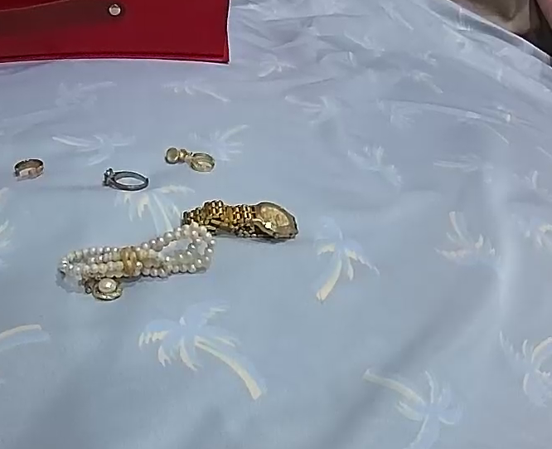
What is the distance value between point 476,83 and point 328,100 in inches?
10.08

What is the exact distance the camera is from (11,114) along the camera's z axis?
332mm

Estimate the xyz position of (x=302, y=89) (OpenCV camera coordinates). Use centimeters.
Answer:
(2.6, -11.2, 41.8)

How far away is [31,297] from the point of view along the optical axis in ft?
0.668

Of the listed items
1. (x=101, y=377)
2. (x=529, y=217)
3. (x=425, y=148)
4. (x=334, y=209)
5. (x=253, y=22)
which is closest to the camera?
(x=101, y=377)

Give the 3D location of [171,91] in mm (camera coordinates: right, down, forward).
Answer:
(-76, -104, 386)

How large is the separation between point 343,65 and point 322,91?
0.069m

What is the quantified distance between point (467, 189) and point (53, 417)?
29.9 centimetres

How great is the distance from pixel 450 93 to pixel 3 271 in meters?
0.458

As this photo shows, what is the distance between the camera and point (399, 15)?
631 mm

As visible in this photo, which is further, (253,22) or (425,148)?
(253,22)

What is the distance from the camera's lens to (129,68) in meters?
0.414

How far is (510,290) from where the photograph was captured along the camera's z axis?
273 millimetres

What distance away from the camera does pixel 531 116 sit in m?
0.528

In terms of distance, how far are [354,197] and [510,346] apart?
124mm

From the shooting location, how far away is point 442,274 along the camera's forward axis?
0.887 feet

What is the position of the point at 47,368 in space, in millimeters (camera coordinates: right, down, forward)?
(-87, 54, 178)

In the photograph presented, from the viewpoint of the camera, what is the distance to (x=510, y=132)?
47.1cm

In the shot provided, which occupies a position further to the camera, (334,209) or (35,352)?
(334,209)

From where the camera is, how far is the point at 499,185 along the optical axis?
1.198ft

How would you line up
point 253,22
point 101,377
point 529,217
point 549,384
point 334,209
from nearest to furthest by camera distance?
point 101,377 < point 549,384 < point 334,209 < point 529,217 < point 253,22

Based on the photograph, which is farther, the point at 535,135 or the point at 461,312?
the point at 535,135

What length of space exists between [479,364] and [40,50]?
0.418 metres
